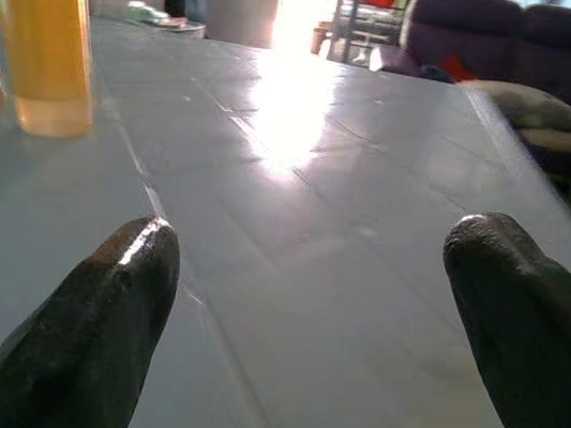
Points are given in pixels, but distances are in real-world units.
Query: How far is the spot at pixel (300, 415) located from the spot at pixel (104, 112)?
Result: That's roughly 33.1 centimetres.
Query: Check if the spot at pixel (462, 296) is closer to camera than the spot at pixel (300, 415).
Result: Yep.
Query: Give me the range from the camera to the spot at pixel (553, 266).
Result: Depth: 7.6 centimetres.
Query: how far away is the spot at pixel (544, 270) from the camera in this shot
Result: Approximately 7.5 centimetres.
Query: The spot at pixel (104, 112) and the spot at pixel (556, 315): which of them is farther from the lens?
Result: The spot at pixel (104, 112) is further away.
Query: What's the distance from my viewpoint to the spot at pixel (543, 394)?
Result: It's 6.9 centimetres away.
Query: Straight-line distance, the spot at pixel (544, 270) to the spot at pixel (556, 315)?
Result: Around 1.0 centimetres, point to point.
